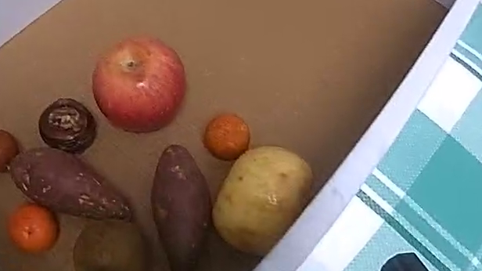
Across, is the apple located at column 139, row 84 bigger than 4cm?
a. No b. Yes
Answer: b.
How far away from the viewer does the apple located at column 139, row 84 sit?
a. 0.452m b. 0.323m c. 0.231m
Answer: b.
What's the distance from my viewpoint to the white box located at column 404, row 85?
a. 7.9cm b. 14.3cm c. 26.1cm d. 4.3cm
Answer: c.
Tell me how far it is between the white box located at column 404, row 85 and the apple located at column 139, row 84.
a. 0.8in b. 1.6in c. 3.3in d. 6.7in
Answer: d.
